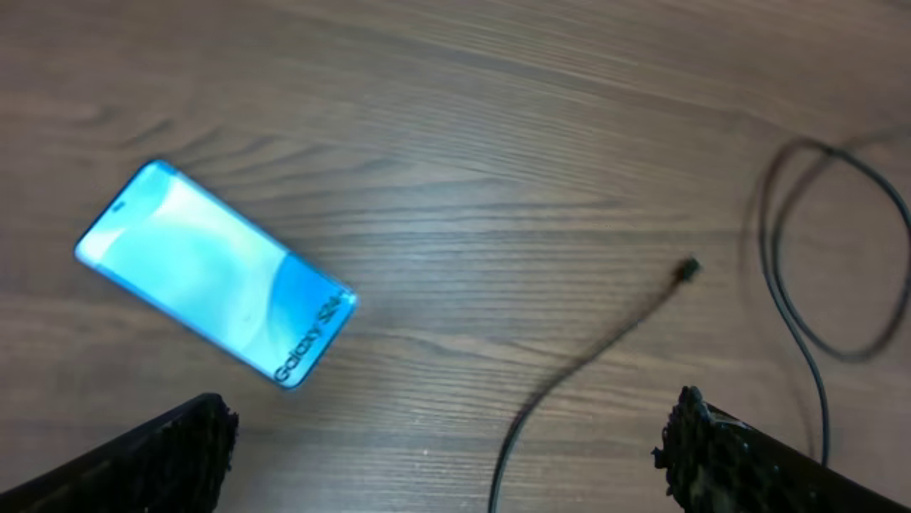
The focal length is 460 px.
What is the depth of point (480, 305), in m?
0.34
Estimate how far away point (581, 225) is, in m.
0.37
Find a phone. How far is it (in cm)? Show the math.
Pixel: (168, 242)
Opposite edges: (111, 203), (323, 350)
Size in the image = sqrt((323 - 111)**2 + (350 - 203)**2) = 258 px
Physical size ~ 15.6 cm
Distance from the camera = focal length * physical size / size in the image = 460 * 15.6 / 258 = 27.8 cm
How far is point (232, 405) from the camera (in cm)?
29.8
